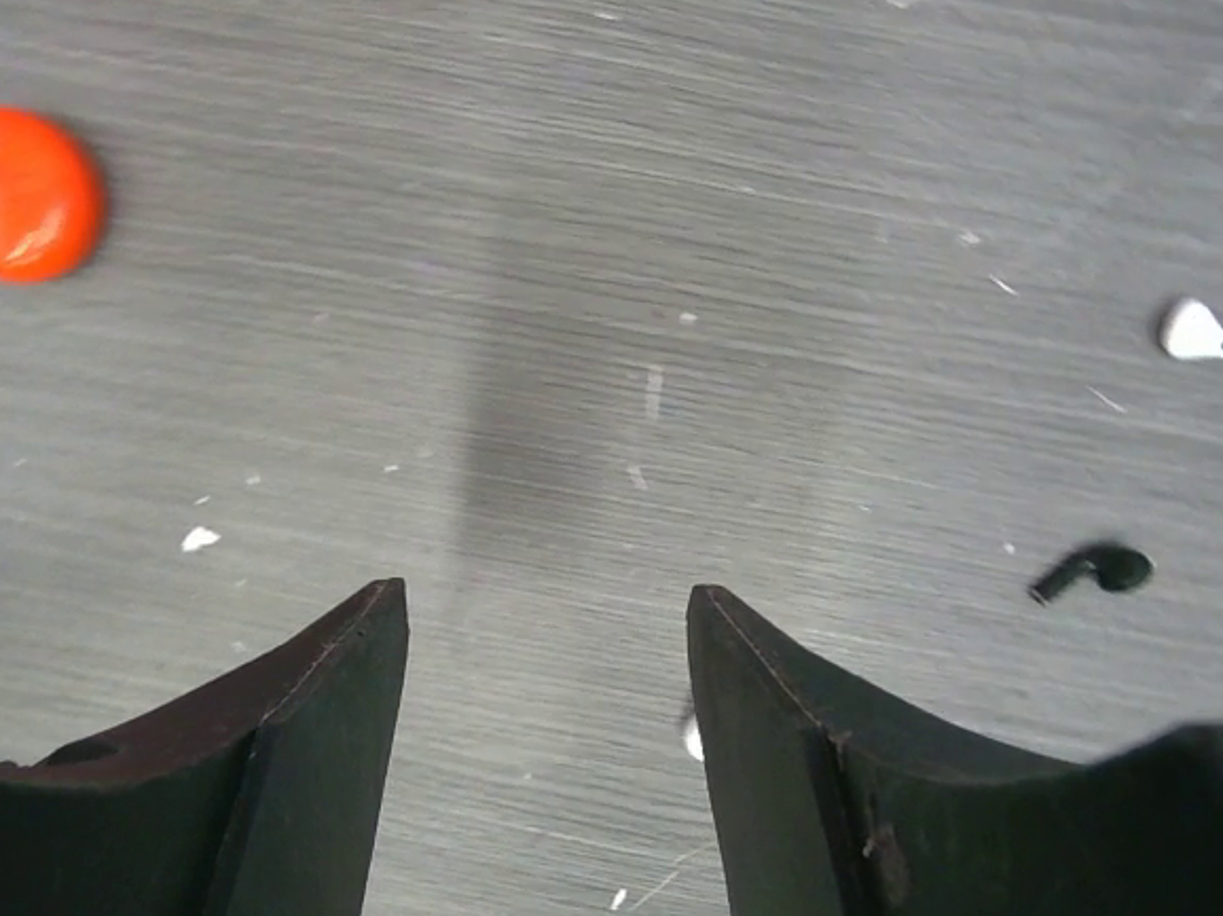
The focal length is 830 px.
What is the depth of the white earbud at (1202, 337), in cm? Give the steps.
Actual span: about 1.5 cm
Opposite edges: (1202, 359), (1204, 306)
Apparent span = sqrt((1204 - 1202)^2 + (359 - 306)^2) = 53 px
Depth = focal length * actual span / apparent span = 830 * 1.5 / 53 = 23.5 cm
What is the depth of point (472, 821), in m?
0.279
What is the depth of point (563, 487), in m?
0.262
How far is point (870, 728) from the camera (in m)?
0.081
